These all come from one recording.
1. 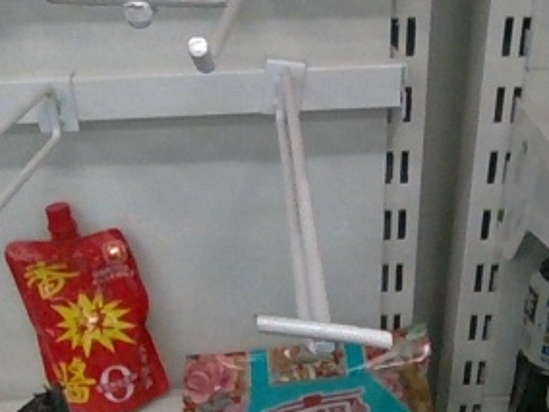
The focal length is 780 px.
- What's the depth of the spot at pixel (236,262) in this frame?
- roughly 60.5 cm
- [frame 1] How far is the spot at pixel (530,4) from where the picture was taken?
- roughly 52.7 cm
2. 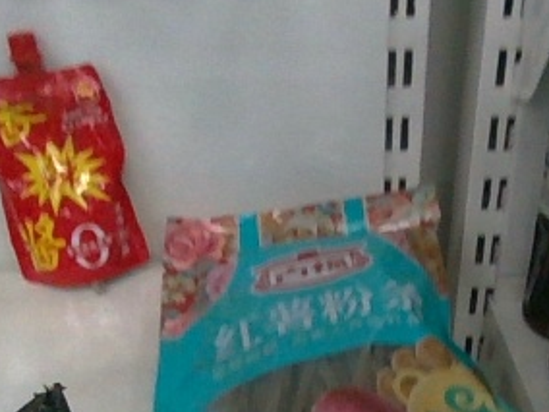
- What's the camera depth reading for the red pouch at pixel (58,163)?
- roughly 54.0 cm
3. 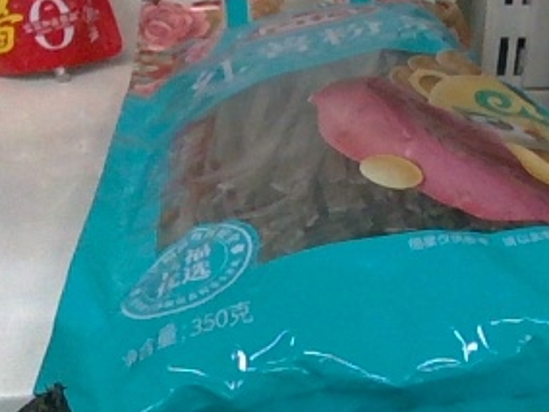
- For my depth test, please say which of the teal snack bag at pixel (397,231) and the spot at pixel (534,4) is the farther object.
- the spot at pixel (534,4)
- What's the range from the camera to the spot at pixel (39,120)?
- roughly 42.7 cm
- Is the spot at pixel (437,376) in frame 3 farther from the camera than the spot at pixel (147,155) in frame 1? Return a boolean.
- false
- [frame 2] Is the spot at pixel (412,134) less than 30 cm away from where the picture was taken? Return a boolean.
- false
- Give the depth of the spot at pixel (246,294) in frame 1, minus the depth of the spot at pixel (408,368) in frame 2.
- 22.6 cm
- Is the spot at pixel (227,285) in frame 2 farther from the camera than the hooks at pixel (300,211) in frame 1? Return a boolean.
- true
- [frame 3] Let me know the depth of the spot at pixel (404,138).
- roughly 26.5 cm
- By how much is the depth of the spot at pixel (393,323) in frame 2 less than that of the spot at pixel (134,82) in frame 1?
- 8.1 cm
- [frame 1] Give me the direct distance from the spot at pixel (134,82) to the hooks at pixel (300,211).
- roughly 20.9 cm
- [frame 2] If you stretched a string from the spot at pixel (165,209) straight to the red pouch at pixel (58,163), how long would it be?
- roughly 8.2 cm
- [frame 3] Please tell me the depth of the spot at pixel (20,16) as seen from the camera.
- roughly 47.7 cm
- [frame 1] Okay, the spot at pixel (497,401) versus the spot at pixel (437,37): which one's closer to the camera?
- the spot at pixel (437,37)
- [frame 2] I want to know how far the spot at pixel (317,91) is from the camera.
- roughly 54.8 cm
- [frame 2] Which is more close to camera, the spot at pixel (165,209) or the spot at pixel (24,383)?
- the spot at pixel (24,383)
